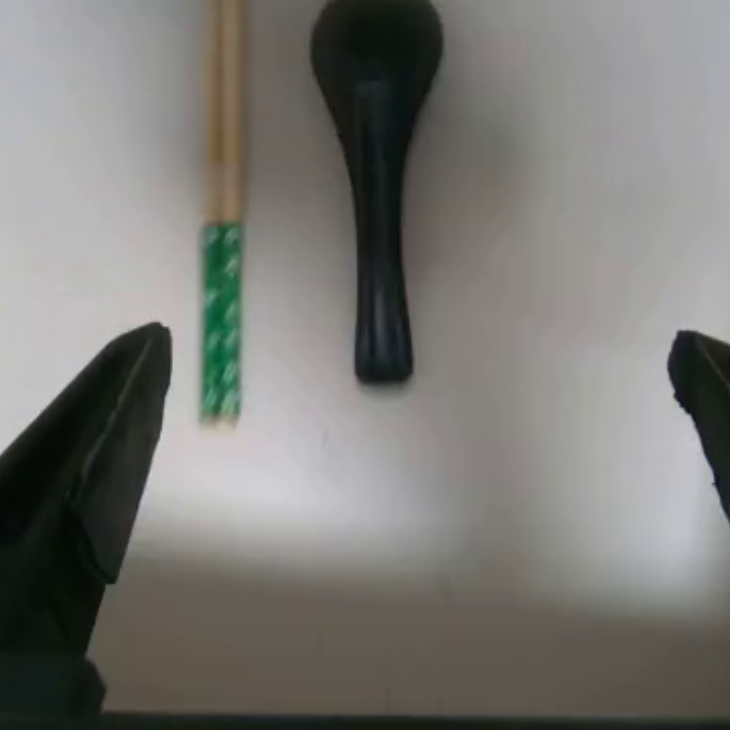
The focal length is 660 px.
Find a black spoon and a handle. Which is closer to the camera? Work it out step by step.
Black spoon: at (376, 37), depth ≈ 22.5 cm
Handle: at (386, 355), depth ≈ 25.1 cm
Compare the depths: 22.5 < 25.1
Closer: black spoon
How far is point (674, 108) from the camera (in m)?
0.243
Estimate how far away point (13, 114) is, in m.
0.247
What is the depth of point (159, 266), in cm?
25.7
